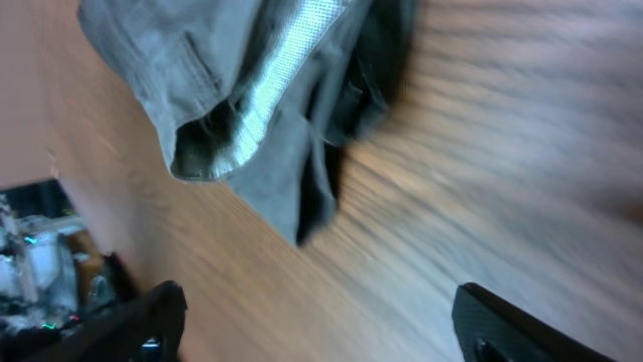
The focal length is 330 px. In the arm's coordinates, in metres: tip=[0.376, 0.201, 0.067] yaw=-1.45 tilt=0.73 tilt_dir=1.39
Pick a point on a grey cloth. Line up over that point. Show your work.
Grey cloth: at (259, 78)
Spot straight below the gripper: (426, 226)
Error right in the picture: about -0.086 m
Error up in the picture: about 0.068 m
Picture right, in the arm's axes = (cos(yaw), sin(yaw)) = (cos(-1.45), sin(-1.45)) = (0.121, -0.993)
Picture up, in the arm's axes = (-sin(yaw), cos(yaw)) = (0.993, 0.121)
Move = error right * picture right + error up * picture up = -0.086 * (0.121, -0.993) + 0.068 * (0.993, 0.121) = (0.057, 0.094) m
New position = tip + move = (0.376, 0.201) + (0.057, 0.094) = (0.433, 0.295) m
Distance to move = sqrt(0.057^2 + 0.094^2) = 0.110 m
Lined up before moving (within 0.02 m)? 0.110 >= 0.02, so no
